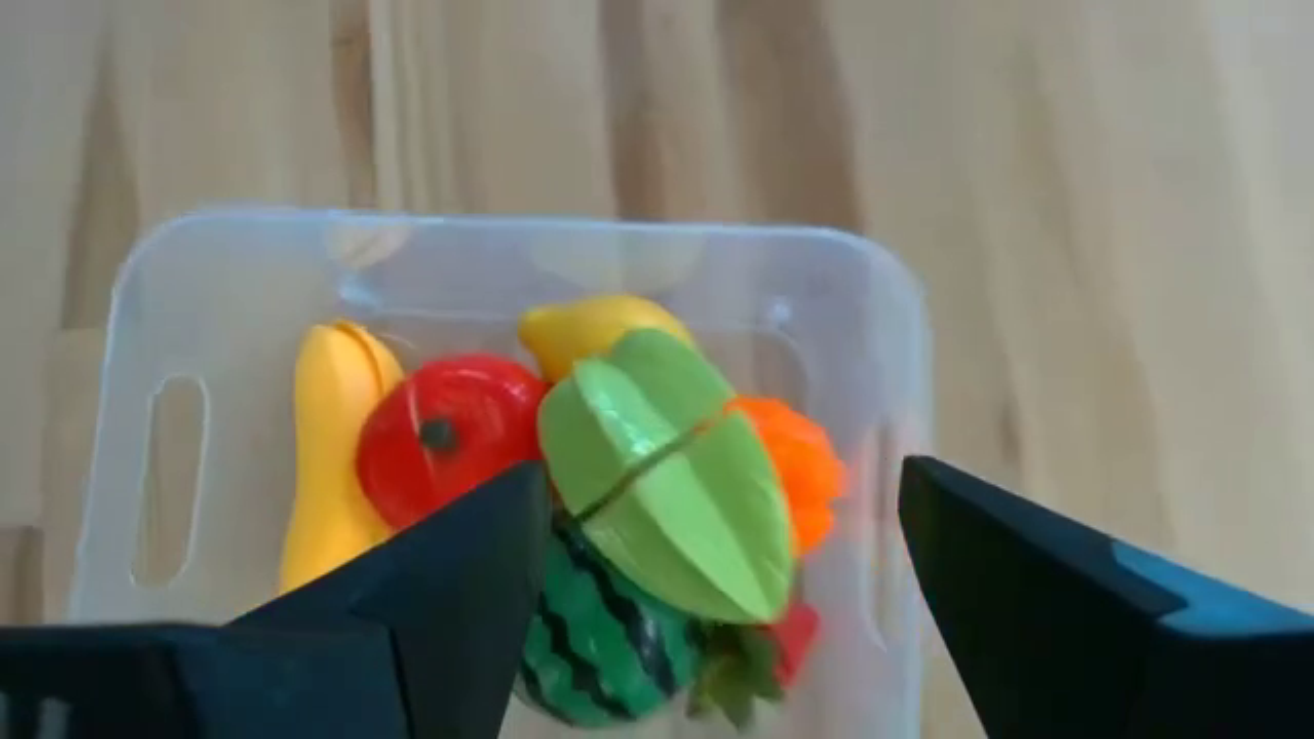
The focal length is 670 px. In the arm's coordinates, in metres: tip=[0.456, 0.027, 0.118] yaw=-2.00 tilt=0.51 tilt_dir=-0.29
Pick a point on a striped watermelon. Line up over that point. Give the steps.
Striped watermelon: at (592, 647)
Spot straight below the gripper: (724, 480)
Error right in the image ≈ -0.035 m
Error up in the image ≈ -0.044 m
Image right, in the arm's axes = (cos(yaw), sin(yaw)) = (cos(-2.00), sin(-2.00)) = (-0.416, -0.909)
Image up, in the arm's axes = (-sin(yaw), cos(yaw)) = (0.909, -0.416)
Move = error right * image right + error up * image up = -0.035 * (-0.416, -0.909) + (-0.044) * (0.909, -0.416) = (-0.025, 0.050) m
Target = tip + move = (0.456, 0.027) + (-0.025, 0.050) = (0.431, 0.077) m
Distance to move = sqrt((-0.025)^2 + 0.050^2) = 0.056 m
Already lined up (within 0.02 m)? 0.056 >= 0.02, so no
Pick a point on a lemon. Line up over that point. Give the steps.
Lemon: at (598, 325)
Spot straight below the gripper: (724, 480)
Error right in the image ≈ -0.034 m
Error up in the image ≈ 0.041 m
Image right, in the arm's axes = (cos(yaw), sin(yaw)) = (cos(-2.00), sin(-2.00)) = (-0.416, -0.909)
Image up, in the arm's axes = (-sin(yaw), cos(yaw)) = (0.909, -0.416)
Move = error right * image right + error up * image up = -0.034 * (-0.416, -0.909) + 0.041 * (0.909, -0.416) = (0.051, 0.014) m
Target = tip + move = (0.456, 0.027) + (0.051, 0.014) = (0.507, 0.041) m
Distance to move = sqrt(0.051^2 + 0.014^2) = 0.053 m
Already lined up (within 0.02 m)? 0.053 >= 0.02, so no
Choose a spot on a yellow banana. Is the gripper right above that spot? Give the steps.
Yellow banana: at (331, 462)
Spot straight below the gripper: (724, 480)
Error right in the image ≈ -0.116 m
Error up in the image ≈ 0.003 m
Image right, in the arm's axes = (cos(yaw), sin(yaw)) = (cos(-2.00), sin(-2.00)) = (-0.416, -0.909)
Image up, in the arm's axes = (-sin(yaw), cos(yaw)) = (0.909, -0.416)
Move = error right * image right + error up * image up = -0.116 * (-0.416, -0.909) + 0.003 * (0.909, -0.416) = (0.051, 0.104) m
Target = tip + move = (0.456, 0.027) + (0.051, 0.104) = (0.507, 0.131) m
Distance to move = sqrt(0.051^2 + 0.104^2) = 0.116 m
Lined up (within 0.02 m)? 0.116 >= 0.02, so no
